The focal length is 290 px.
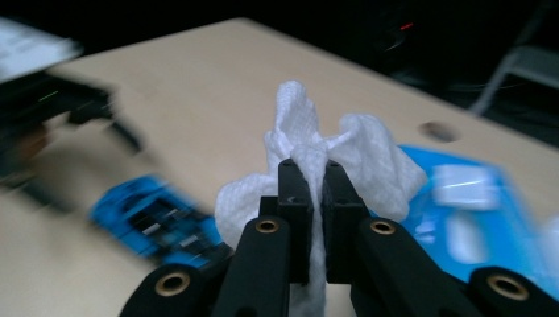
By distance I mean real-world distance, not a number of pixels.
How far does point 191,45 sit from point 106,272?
1.573 ft

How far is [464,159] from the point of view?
258mm

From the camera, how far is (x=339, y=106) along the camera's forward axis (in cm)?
45.0

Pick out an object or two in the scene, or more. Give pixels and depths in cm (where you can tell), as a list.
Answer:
- car (150, 223): 24.9 cm
- white wipe (356, 152)
- blue wipes pack (475, 218): 22.6 cm

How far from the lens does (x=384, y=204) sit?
0.411 ft

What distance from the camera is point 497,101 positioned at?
1669mm

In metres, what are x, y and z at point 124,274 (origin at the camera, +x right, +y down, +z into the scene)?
(-0.130, 0.098, 0.240)

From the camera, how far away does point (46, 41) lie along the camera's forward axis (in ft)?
0.76

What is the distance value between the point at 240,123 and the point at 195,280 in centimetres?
35.7

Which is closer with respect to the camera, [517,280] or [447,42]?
[517,280]

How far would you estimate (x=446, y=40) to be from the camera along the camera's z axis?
148.9 centimetres

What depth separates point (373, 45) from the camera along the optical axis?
5.753ft

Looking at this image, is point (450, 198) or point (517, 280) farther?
point (450, 198)

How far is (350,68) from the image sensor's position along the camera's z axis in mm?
556

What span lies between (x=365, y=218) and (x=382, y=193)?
5.7 centimetres

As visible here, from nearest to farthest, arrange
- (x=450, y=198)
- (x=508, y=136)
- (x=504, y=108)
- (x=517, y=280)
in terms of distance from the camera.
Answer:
(x=517, y=280)
(x=450, y=198)
(x=508, y=136)
(x=504, y=108)

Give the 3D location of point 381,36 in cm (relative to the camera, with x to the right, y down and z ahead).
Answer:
(62.0, -73.7, 172.6)

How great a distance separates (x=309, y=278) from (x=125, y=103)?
0.43 meters
